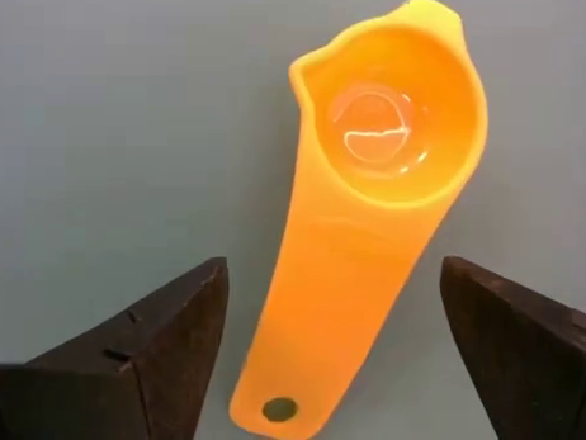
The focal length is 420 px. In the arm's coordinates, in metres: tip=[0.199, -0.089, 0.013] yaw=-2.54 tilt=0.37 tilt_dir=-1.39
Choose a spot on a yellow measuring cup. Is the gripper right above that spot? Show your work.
Yellow measuring cup: at (372, 200)
Where the gripper would land: (342, 280)
Error right in the picture ≈ 0.003 m
Error up in the picture ≈ 0.021 m
Picture right, in the arm's axes = (cos(yaw), sin(yaw)) = (cos(-2.54), sin(-2.54)) = (-0.824, -0.566)
Picture up, in the arm's axes = (-sin(yaw), cos(yaw)) = (0.566, -0.824)
Move = error right · picture right + error up · picture up = 0.003 · (-0.824, -0.566) + 0.021 · (0.566, -0.824) = (0.009, -0.019) m
New position = tip + move = (0.199, -0.089) + (0.009, -0.019) = (0.208, -0.108) m
Length of the move = √(0.009² + (-0.019)²) = 0.021 m
Lined up (within 0.02 m)? 0.021 ≥ 0.02, so no
